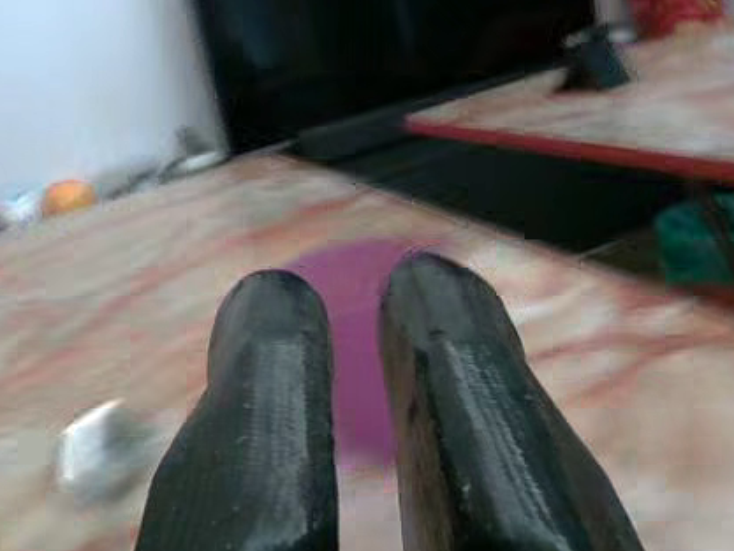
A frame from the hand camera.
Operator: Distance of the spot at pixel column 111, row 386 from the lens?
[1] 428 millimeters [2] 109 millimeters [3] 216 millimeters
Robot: [1]
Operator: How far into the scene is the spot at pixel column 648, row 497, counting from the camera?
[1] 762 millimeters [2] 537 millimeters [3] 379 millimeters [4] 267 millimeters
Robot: [4]
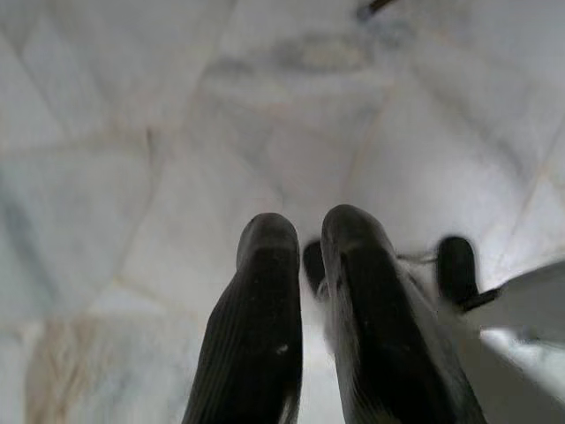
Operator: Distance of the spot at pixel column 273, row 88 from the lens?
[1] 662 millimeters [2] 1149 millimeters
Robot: [1]
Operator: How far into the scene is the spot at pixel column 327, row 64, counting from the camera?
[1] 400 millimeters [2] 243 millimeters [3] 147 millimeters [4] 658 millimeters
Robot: [4]
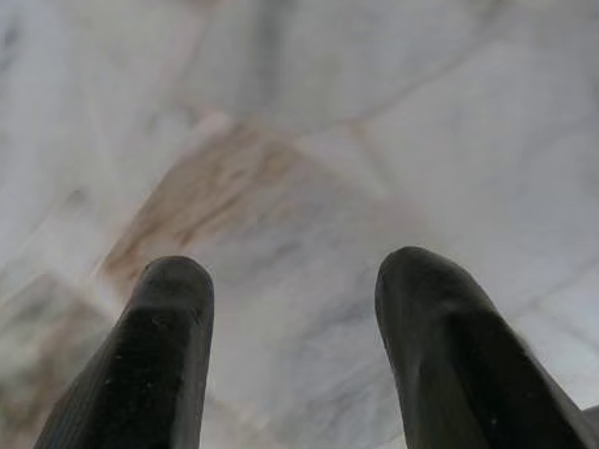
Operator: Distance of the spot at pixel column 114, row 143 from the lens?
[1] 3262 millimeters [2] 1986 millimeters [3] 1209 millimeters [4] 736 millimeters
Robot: [4]
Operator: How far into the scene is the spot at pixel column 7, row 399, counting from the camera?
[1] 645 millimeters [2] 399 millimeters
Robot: [1]
